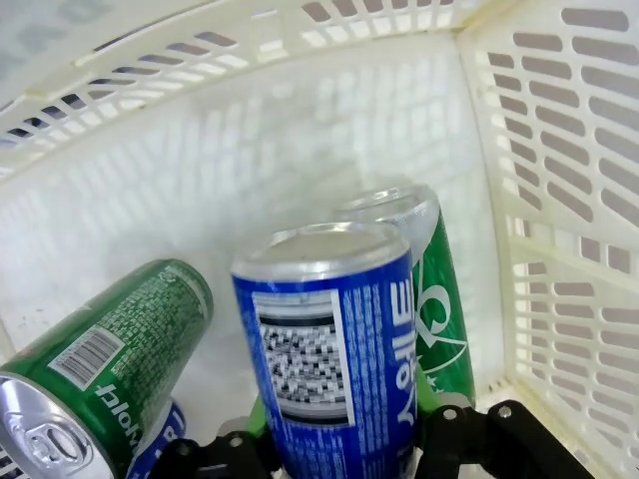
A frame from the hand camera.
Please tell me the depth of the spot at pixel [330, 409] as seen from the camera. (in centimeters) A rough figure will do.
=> 9 cm
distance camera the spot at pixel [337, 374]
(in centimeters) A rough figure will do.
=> 9 cm
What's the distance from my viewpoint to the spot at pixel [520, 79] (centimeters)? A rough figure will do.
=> 14 cm
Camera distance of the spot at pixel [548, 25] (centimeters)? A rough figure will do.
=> 11 cm
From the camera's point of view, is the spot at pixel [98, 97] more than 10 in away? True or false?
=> false
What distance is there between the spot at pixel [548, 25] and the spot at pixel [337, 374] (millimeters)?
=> 158 mm
